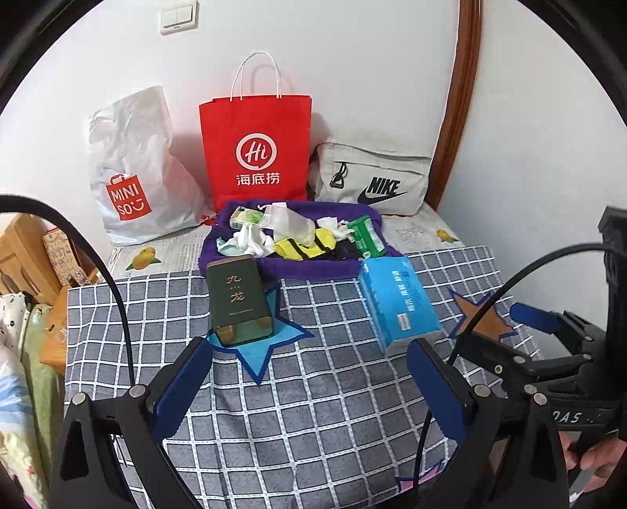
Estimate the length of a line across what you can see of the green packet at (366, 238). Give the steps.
Real size ≈ 5.0 cm
Edge pixels: (355, 245), (376, 233)
Apparent size = √((376 − 355)² + (245 − 233)²) = 24 px
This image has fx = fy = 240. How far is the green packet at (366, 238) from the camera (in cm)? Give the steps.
Distance from the camera = focal length × real size ÷ apparent size = 240 × 5.0 ÷ 24 = 50.0 cm
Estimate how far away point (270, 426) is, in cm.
25.5
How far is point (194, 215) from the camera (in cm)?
48.7
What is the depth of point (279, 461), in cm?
22.1
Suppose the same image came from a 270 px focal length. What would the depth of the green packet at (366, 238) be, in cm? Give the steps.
Distance from the camera = focal length × real size ÷ apparent size = 270 × 5.0 ÷ 24 = 56.2 cm
